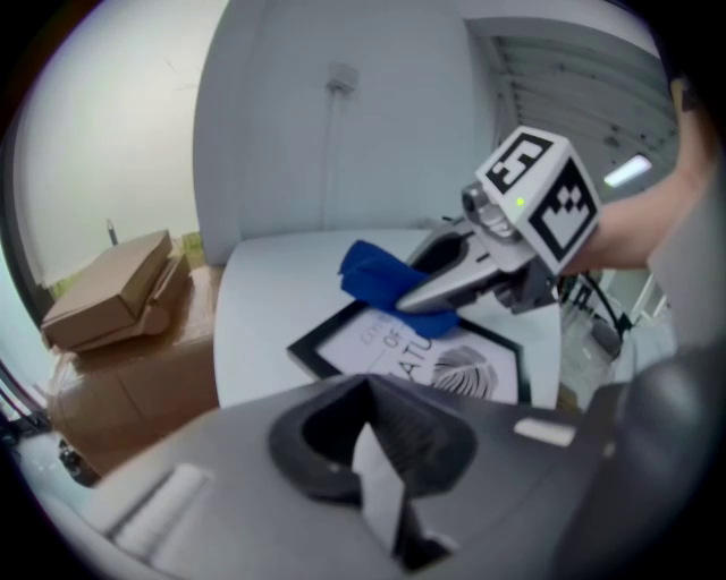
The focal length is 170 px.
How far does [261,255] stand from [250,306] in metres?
0.17

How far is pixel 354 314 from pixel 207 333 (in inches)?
8.47

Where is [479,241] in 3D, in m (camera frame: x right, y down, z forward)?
(0.099, -0.040, 0.128)

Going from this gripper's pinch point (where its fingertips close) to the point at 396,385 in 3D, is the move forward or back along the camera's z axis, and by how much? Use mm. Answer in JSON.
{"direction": "back", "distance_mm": 29}

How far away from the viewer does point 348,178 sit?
1.631 feet

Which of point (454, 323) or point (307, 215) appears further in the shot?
point (307, 215)

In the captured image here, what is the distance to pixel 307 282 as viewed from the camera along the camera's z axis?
239 mm

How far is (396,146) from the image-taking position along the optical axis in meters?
0.53

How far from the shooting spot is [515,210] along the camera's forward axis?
0.251ft

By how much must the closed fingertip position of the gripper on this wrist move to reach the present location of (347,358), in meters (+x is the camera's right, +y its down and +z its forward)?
(-0.021, 0.003, 0.022)

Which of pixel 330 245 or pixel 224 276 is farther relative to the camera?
pixel 330 245

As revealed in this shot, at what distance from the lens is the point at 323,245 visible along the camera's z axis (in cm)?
38.9

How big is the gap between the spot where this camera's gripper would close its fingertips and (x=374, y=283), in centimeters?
8.0

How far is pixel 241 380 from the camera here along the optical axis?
0.355 ft

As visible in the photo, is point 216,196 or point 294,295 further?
point 216,196

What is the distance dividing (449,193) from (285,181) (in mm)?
907

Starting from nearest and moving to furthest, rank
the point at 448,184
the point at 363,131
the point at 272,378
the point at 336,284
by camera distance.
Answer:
the point at 272,378
the point at 336,284
the point at 363,131
the point at 448,184

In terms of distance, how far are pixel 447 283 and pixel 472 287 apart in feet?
0.07

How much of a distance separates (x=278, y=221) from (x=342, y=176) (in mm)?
243

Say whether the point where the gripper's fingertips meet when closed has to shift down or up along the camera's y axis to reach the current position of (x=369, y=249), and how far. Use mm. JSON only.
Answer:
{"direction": "up", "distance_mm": 93}

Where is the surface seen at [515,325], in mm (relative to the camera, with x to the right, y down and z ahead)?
(217, 53, 195)

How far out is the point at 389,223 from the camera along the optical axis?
699mm

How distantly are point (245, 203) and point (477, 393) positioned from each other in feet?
1.76

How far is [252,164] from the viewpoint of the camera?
12.30 inches

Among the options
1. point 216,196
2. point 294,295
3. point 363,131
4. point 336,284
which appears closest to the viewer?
point 294,295

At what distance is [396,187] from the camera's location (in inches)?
24.64

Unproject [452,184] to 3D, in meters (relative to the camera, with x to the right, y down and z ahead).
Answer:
(0.516, -0.615, 0.846)
